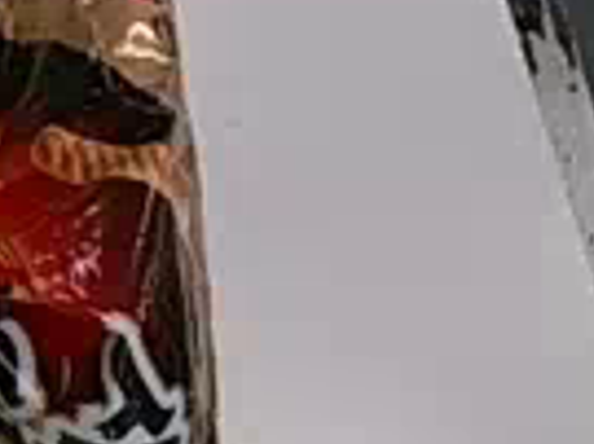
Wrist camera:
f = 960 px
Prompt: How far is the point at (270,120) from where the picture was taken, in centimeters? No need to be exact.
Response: Roughly 36 cm.

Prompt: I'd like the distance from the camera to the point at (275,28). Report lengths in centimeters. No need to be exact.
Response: Depth: 37 cm.

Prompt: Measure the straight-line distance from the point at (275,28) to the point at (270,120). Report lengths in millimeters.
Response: About 37 mm apart.

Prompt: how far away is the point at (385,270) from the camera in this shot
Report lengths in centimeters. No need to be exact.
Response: Close to 39 cm.

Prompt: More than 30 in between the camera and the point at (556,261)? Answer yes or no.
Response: No.

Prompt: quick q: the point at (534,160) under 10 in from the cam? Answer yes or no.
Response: No.

